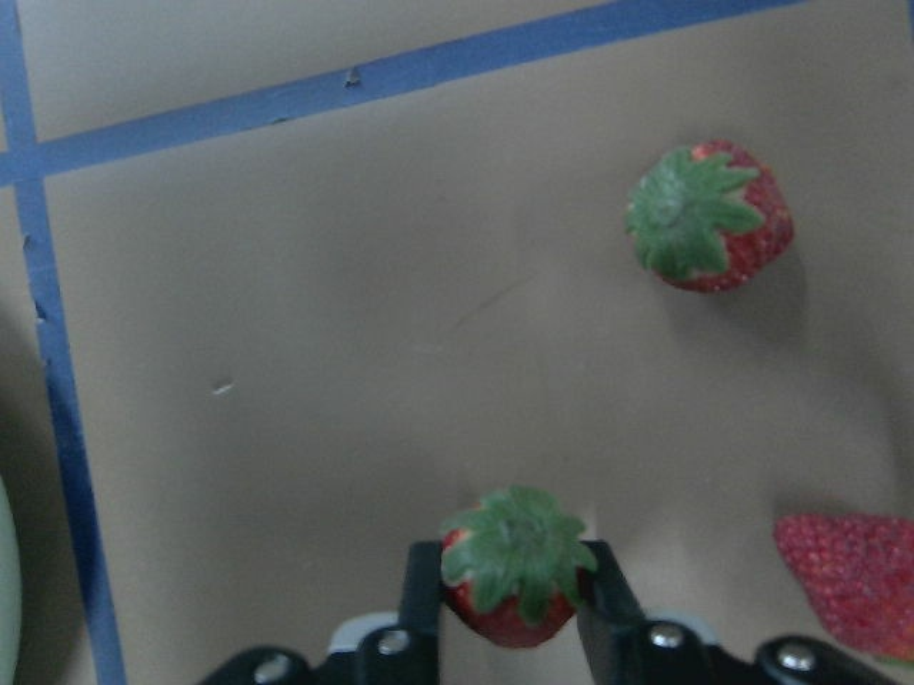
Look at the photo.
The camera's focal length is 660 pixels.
Operator: Before grasping the small red strawberry @ <851, 562>, what lateral and vertical alignment move is needed in cm?
Robot: right 7.2; up 1.3
Operator: Distance of the small red strawberry @ <851, 562> from the lens in cm?
Robot: 14.2
